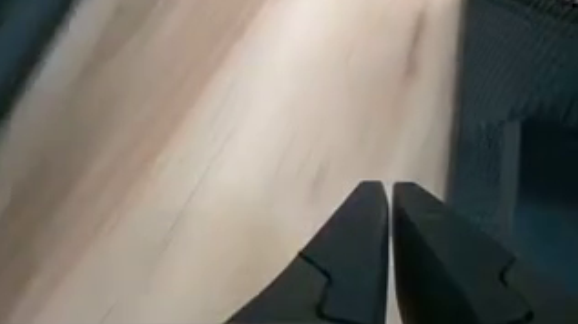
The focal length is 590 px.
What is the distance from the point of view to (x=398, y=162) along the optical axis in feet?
0.56

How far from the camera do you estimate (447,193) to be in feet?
0.56

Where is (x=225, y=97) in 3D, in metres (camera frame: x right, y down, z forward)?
(-0.017, -0.018, 0.164)

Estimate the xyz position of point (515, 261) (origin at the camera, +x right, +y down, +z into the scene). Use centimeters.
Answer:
(2.8, 1.2, 7.3)

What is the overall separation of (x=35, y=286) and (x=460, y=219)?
4.25 inches

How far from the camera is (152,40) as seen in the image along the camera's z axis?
0.16 metres

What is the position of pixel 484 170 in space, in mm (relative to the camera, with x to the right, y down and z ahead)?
(56, 2, 167)

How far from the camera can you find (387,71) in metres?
0.17

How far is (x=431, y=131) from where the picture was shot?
0.17m

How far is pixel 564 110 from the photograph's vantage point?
165 mm

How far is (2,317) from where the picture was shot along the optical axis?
147 millimetres

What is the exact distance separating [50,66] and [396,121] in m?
0.10

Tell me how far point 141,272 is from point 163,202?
18 millimetres

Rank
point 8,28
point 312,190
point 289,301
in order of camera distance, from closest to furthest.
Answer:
1. point 289,301
2. point 8,28
3. point 312,190

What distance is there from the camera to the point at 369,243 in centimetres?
7.9

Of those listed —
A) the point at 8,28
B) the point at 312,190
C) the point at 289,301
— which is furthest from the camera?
the point at 312,190

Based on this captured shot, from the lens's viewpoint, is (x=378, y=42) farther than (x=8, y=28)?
Yes

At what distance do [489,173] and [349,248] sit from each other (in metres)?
0.10

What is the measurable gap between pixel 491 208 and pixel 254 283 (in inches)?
2.69

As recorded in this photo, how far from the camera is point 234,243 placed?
159 millimetres

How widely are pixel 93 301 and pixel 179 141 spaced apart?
0.04 meters

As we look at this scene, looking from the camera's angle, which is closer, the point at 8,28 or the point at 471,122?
the point at 8,28
